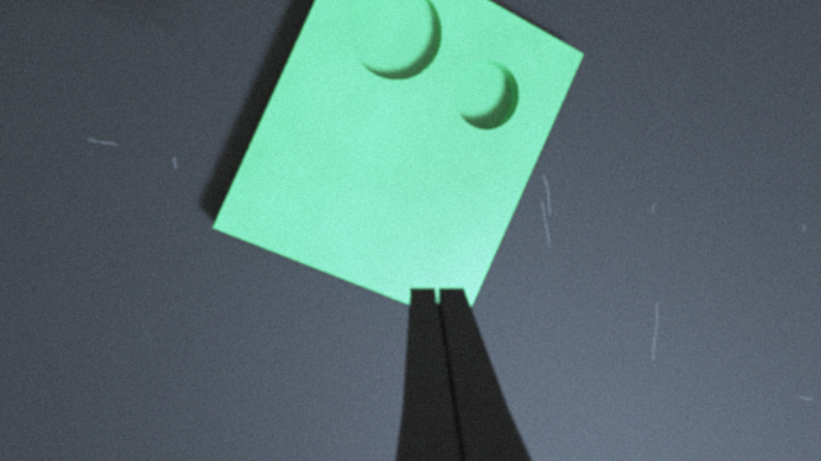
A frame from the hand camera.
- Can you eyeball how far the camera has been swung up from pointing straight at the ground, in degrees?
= 17
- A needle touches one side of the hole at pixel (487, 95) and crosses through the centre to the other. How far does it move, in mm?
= 32
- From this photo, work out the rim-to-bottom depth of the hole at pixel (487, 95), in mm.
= 8
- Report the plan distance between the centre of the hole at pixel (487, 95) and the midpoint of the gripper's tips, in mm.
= 86
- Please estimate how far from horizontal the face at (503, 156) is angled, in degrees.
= 0
